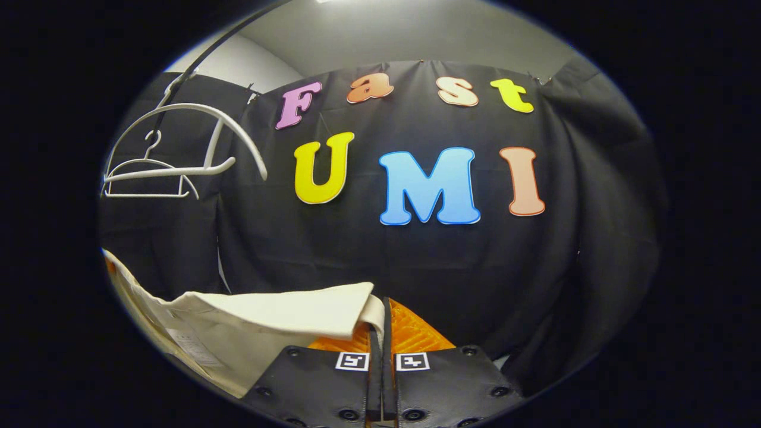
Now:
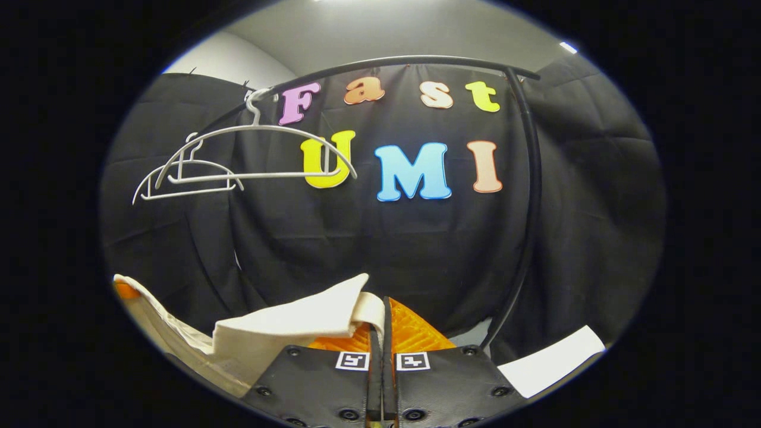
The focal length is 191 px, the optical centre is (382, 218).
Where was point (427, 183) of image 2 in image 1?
[447, 202]
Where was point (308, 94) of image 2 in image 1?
[308, 94]
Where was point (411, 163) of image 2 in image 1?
[426, 174]
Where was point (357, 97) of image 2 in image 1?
[361, 95]
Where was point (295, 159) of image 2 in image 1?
[287, 168]
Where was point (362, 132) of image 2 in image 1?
[364, 135]
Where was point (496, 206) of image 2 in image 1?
[537, 234]
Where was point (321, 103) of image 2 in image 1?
[321, 104]
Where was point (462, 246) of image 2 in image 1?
[490, 288]
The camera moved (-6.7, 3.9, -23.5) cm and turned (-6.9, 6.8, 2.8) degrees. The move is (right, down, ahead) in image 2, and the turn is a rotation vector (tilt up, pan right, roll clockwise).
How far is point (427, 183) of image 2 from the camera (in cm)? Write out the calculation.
Match in image 1: (447, 202)
Lens distortion: small
Corrected for the turn = (447, 202) rotated by (6.9, -6.8, -2.8) degrees = (422, 177)
Shift in y = 177 - 183 = -6 px, too small to triangulate
Depth ≈ 86.9 cm
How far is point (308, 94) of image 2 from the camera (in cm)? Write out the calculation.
Match in image 1: (308, 94)
Lens distortion: too large to triangulate
Depth ≈ 85.4 cm
